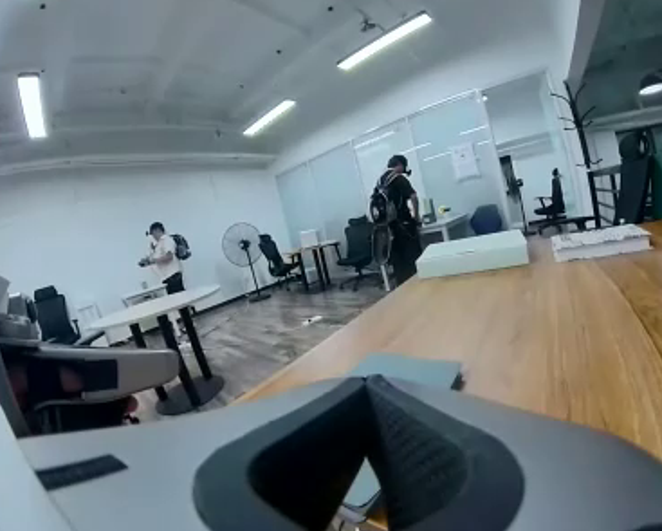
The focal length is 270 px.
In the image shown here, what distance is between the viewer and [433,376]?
308mm

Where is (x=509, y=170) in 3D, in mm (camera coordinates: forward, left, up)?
(3157, -2458, 1300)

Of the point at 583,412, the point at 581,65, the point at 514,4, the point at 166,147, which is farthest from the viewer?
the point at 166,147

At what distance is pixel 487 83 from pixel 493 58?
13.58 inches

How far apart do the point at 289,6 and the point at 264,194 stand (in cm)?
353.6

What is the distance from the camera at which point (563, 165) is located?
8.745ft

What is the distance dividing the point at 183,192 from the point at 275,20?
316.4 centimetres

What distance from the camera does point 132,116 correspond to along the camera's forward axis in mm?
3716

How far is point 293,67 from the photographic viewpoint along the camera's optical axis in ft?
11.641

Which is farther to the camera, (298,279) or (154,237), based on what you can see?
(298,279)

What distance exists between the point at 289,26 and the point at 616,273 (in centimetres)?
416.6

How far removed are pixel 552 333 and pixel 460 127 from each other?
3723mm

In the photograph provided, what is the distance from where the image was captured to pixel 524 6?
1957 mm

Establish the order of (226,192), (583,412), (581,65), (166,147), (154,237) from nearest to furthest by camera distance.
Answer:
1. (583,412)
2. (581,65)
3. (154,237)
4. (166,147)
5. (226,192)

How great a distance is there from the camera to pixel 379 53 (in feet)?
10.704

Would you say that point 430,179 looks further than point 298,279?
No

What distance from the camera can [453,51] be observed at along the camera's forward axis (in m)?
2.793

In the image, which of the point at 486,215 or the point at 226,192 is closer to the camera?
the point at 486,215

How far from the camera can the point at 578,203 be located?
247.1cm

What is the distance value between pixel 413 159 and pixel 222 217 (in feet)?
11.644

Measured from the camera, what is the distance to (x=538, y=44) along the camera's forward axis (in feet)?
6.896

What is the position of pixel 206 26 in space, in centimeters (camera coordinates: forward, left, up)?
(252.8, 161.8, 284.2)

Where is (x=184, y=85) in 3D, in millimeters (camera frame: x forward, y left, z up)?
(3544, 2350, 2711)
